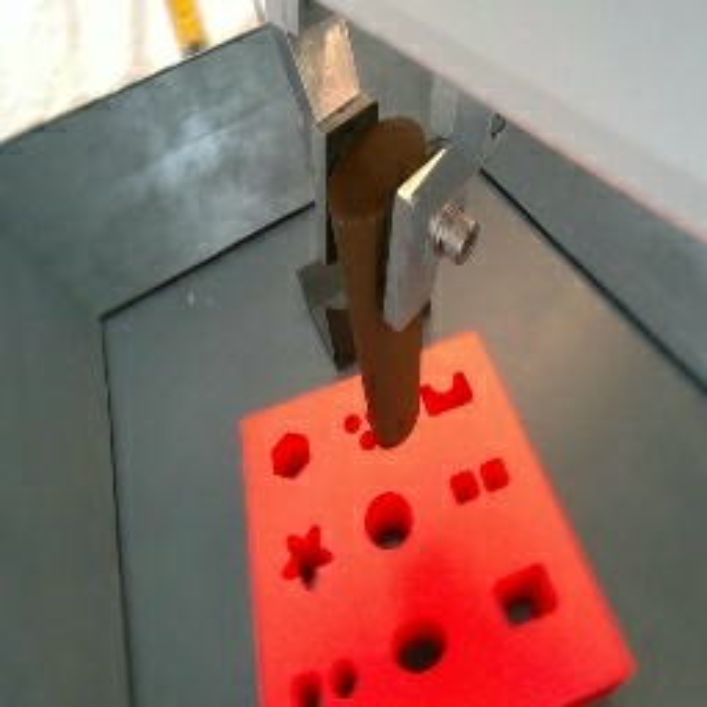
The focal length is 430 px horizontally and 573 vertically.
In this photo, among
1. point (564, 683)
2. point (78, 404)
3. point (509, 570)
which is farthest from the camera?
point (78, 404)

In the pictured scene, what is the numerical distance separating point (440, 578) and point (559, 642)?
7.9 centimetres

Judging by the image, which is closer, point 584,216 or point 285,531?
point 285,531

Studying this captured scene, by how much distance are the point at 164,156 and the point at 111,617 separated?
43.5 centimetres

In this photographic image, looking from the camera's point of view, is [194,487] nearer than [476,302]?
Yes

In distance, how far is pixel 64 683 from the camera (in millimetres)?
315

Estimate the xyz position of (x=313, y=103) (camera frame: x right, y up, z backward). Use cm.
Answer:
(-0.9, 5.3, -12.0)

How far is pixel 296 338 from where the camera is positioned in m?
0.510

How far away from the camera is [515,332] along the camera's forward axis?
18.26 inches

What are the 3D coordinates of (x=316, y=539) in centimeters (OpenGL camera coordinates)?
(-2.3, -10.9, -34.4)

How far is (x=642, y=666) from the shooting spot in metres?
0.302

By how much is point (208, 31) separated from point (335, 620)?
26.15 inches

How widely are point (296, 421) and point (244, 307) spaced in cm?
20.2

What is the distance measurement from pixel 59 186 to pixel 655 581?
71.3 centimetres

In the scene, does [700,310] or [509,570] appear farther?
[700,310]

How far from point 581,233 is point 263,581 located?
44.1 cm

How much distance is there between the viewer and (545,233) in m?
0.533

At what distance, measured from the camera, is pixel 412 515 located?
1.086 ft

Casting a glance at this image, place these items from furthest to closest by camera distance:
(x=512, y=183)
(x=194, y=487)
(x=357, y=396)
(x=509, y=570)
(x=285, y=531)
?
1. (x=512, y=183)
2. (x=194, y=487)
3. (x=357, y=396)
4. (x=285, y=531)
5. (x=509, y=570)

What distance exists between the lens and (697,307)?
15.94 inches

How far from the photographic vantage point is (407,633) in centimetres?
30.3

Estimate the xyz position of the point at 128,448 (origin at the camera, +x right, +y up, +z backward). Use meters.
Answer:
(-0.235, -0.075, -0.467)

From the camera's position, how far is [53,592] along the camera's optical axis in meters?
0.345
